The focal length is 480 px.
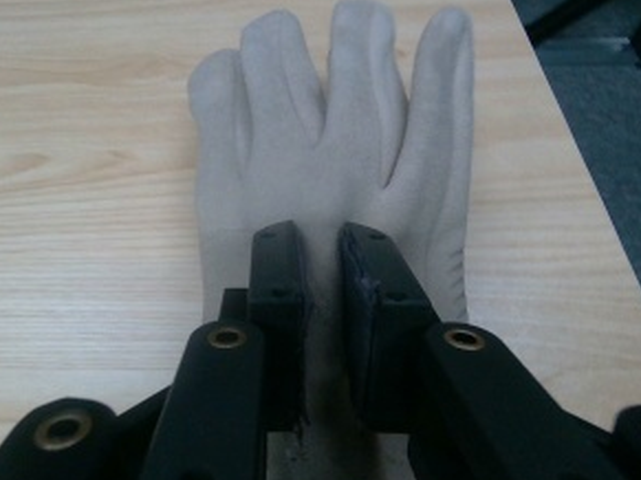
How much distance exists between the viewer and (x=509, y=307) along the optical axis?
167mm

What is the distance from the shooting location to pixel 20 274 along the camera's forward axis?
6.52 inches

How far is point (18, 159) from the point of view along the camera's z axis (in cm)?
19.6

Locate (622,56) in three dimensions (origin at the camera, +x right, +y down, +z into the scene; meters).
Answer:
(0.708, -0.435, 1.212)

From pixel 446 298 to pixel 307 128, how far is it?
0.062 metres

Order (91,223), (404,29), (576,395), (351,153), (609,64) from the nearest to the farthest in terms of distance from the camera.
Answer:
1. (351,153)
2. (576,395)
3. (91,223)
4. (404,29)
5. (609,64)

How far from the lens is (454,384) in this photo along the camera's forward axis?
0.063 m

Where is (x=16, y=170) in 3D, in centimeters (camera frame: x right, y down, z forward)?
(-13.1, -3.0, 19.2)

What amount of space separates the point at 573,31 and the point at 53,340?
1429 mm

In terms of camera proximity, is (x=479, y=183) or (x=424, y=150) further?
(x=479, y=183)

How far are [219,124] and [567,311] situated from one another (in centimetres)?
13.2

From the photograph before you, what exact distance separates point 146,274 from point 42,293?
0.038 meters

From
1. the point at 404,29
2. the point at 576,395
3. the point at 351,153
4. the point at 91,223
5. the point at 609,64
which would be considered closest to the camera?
the point at 351,153

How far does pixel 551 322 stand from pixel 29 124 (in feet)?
0.751

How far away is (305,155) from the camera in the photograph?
0.436 ft

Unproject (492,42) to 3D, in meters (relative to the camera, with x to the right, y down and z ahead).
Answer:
(0.084, -0.097, 0.246)

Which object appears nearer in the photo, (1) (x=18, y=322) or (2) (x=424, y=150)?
(2) (x=424, y=150)

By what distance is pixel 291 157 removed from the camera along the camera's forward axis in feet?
0.440

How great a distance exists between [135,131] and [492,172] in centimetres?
15.3

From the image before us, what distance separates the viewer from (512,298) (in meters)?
0.169

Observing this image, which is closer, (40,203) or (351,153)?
(351,153)

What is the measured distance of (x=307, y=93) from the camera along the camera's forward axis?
152mm

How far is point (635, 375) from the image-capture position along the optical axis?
0.156m
